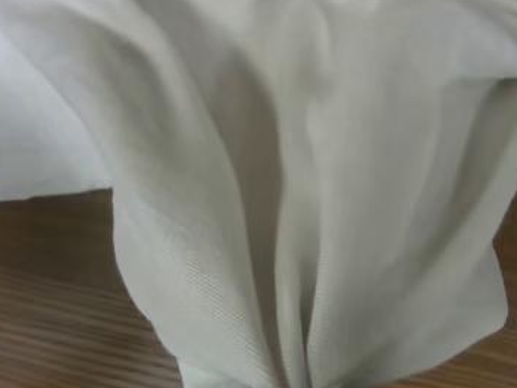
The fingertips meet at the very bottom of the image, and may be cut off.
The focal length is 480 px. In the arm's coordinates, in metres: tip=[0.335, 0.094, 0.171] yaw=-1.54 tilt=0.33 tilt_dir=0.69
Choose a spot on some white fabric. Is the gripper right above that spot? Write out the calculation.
White fabric: pixel (301, 85)
Going straight down, the gripper lands at: (375, 222)
Offset right in the picture ≈ -0.045 m
Offset up in the picture ≈ 0.072 m
Picture right, in the arm's axes = (cos(yaw), sin(yaw)) = (cos(-1.54), sin(-1.54)) = (0.031, -1.000)
Picture up, in the arm's axes = (-sin(yaw), cos(yaw)) = (1.000, 0.031)
Move = offset right × picture right + offset up × picture up = -0.045 × (0.031, -1.000) + 0.072 × (1.000, 0.031) = (0.071, 0.047) m
Goal = tip + move = (0.335, 0.094) + (0.071, 0.047) = (0.406, 0.141) m
Distance to move = √(0.071² + 0.047²) = 0.085 m
Lined up (within 0.02 m)? 0.085 ≥ 0.02, so no
